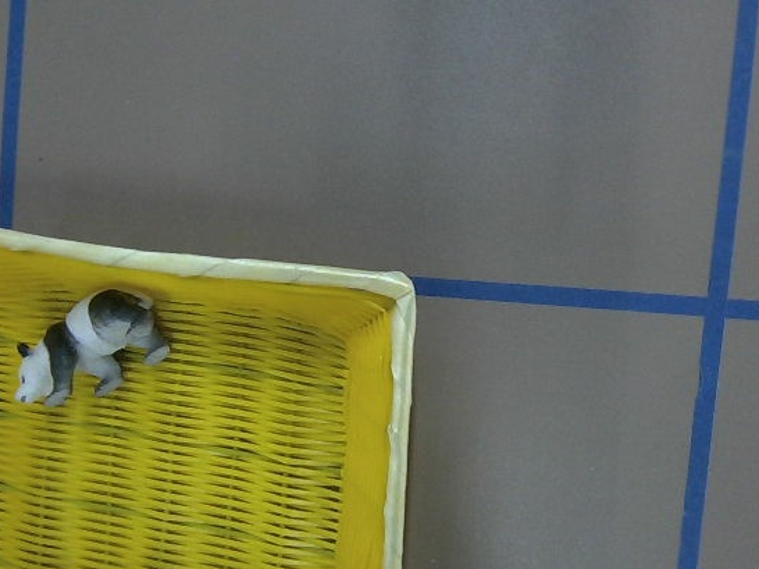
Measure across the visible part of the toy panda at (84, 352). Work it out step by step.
Physical size ≈ 8.6 cm
Edge pixels: (16, 395), (152, 311)
Size in pixels = sqrt((152 - 16)^2 + (395 - 311)^2) = 160 px
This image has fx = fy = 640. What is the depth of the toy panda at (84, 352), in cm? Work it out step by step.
Distance from the camera = focal length * physical size / size in pixels = 640 * 8.6 / 160 = 34.4 cm
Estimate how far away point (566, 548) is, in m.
0.346
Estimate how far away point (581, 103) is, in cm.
33.6
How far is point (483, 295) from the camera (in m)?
0.345
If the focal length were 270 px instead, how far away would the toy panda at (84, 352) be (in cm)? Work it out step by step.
Distance from the camera = focal length * physical size / size in pixels = 270 * 8.6 / 160 = 14.5 cm
